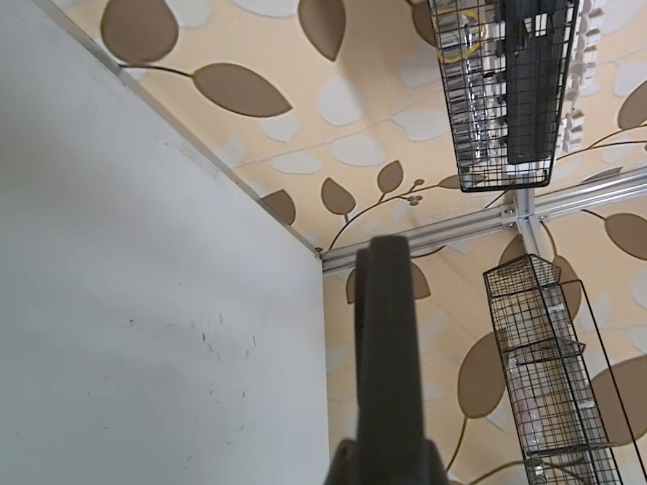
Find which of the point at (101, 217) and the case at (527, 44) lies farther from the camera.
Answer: point at (101, 217)
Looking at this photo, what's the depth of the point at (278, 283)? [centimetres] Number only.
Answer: 67.8
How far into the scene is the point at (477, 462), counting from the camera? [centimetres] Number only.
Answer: 67.2
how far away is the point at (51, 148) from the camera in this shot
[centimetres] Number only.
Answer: 38.4
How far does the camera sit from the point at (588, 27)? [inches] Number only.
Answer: 10.5
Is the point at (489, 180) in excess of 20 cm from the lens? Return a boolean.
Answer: true
